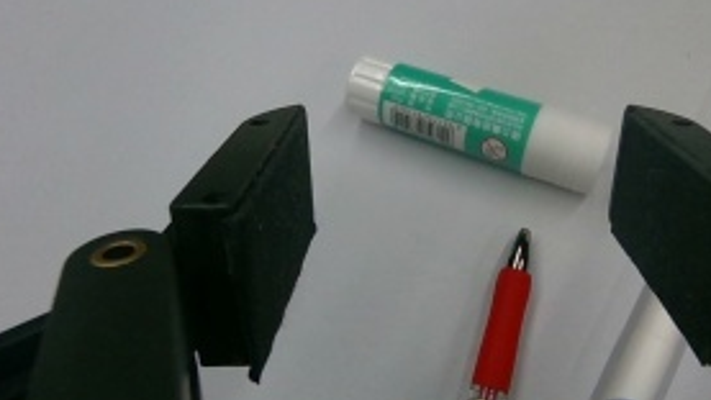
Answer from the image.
1. Swinging the camera right or left would put the glue stick at 512,132 farther from the centre of view. Which is it?
Left.
2. Would the claim 'the glue stick at 512,132 sits to the left of the white pen at 640,370 from the camera's view' be accurate?
Yes.
3. If the image were flipped top to bottom before planning, on which side, right or left, would the white pen at 640,370 appear?
Right.
4. Using top-left origin pixel coordinates, which of the glue stick at 512,132 or the white pen at 640,370 has the maximum vertical coordinate?
The white pen.
